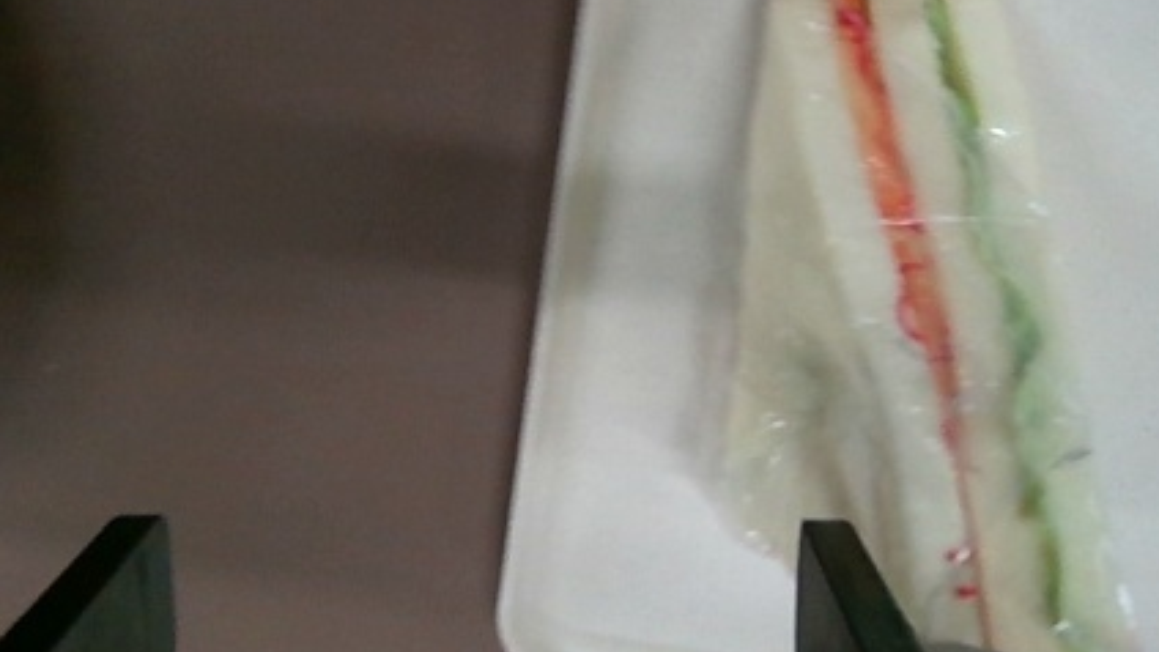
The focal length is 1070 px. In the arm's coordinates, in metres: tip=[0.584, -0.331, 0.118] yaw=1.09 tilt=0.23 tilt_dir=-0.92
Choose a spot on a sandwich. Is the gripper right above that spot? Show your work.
Sandwich: pixel (924, 338)
Where the gripper would land: (565, 227)
Error right in the picture ≈ 0.075 m
Error up in the picture ≈ 0.005 m (measured in the arm's xy plane; from this camera angle, the point appears below the landing spot)
Picture right, in the arm's axes = (cos(yaw), sin(yaw)) = (cos(1.09), sin(1.09)) = (0.462, 0.887)
Picture up, in the arm's axes = (-sin(yaw), cos(yaw)) = (-0.887, 0.462)
Move = error right · picture right + error up · picture up = 0.075 · (0.462, 0.887) + 0.005 · (-0.887, 0.462) = (0.030, 0.069) m
Goal = tip + move = (0.584, -0.331) + (0.030, 0.069) = (0.614, -0.262) m
Distance to move = √(0.030² + 0.069²) = 0.075 m
Lined up (within 0.02 m)? 0.075 ≥ 0.02, so no
